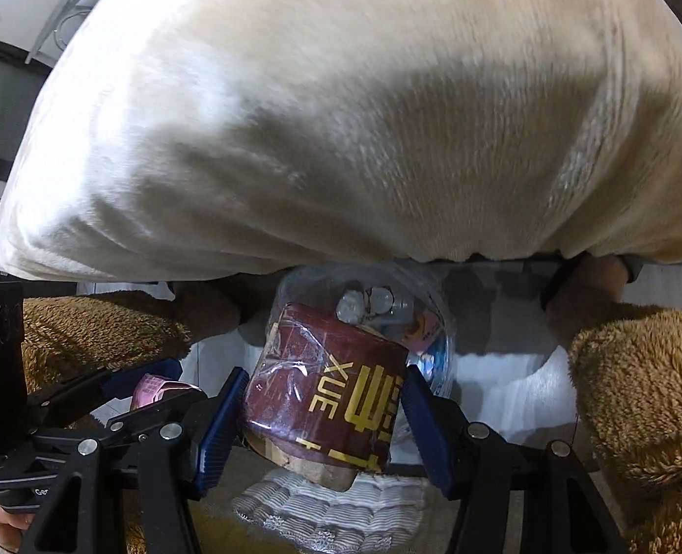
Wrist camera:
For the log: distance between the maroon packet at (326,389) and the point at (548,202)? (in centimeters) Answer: I get 9.7 cm.
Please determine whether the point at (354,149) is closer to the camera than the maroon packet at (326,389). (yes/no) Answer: yes
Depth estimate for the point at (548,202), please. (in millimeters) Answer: Estimated at 76 mm.
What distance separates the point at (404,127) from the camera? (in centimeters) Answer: Around 6.1 cm.
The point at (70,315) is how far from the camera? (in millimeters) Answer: Close to 237 mm.
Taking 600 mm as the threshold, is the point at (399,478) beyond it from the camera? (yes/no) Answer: no
